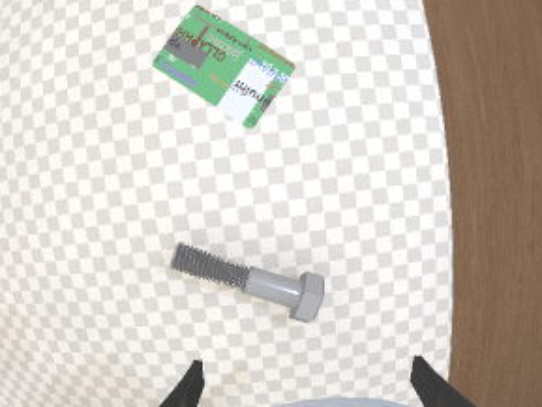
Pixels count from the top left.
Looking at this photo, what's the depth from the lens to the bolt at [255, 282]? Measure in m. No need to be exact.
~0.23 m.
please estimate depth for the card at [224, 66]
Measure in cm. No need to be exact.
~23 cm.
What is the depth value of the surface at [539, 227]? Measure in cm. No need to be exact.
~118 cm.
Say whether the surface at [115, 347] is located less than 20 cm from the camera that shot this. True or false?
False.
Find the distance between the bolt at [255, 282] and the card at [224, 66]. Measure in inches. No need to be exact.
~6 in.
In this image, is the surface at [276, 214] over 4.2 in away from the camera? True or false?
True.
